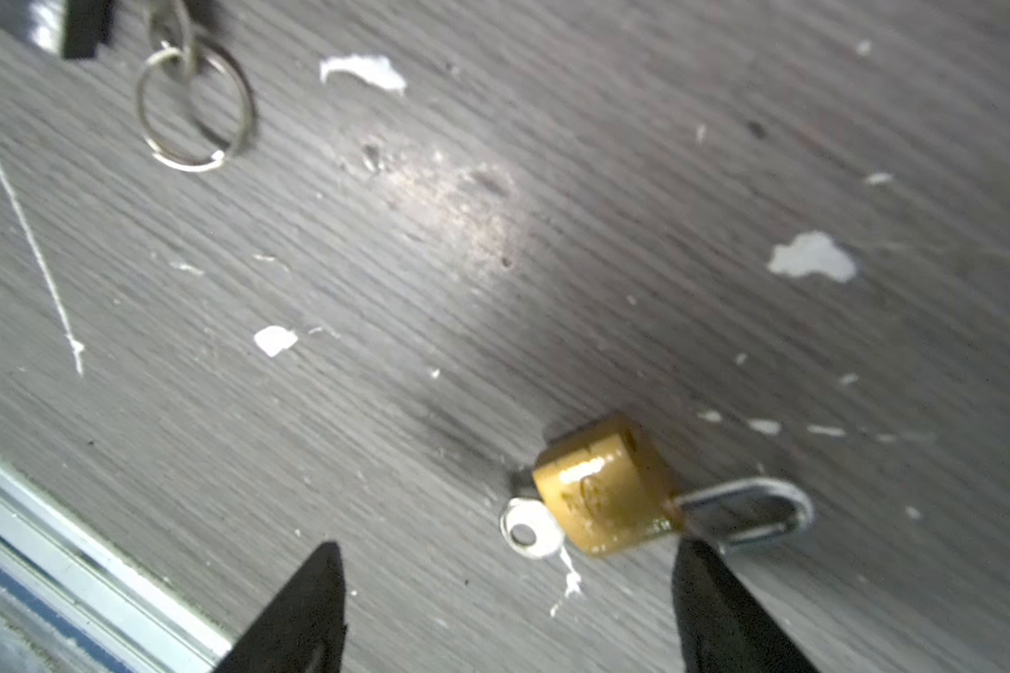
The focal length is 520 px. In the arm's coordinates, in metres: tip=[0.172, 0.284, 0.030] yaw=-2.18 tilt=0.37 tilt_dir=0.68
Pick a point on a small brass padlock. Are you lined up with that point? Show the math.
Small brass padlock: at (607, 497)
Where the gripper would land: (535, 500)
Offset right in the picture ≈ 0.017 m
Offset up in the picture ≈ 0.013 m
Picture right, in the arm's axes = (cos(yaw), sin(yaw)) = (cos(-2.18), sin(-2.18)) = (-0.572, -0.820)
Picture up, in the arm's axes = (-sin(yaw), cos(yaw)) = (0.820, -0.572)
Move = offset right * picture right + offset up * picture up = 0.017 * (-0.572, -0.820) + 0.013 * (0.820, -0.572) = (0.001, -0.021) m
Goal = tip + move = (0.172, 0.284) + (0.001, -0.021) = (0.173, 0.263) m
Length of the move = sqrt(0.001^2 + (-0.021)^2) = 0.021 m
Lined up (within 0.02 m)? 0.021 >= 0.02, so no
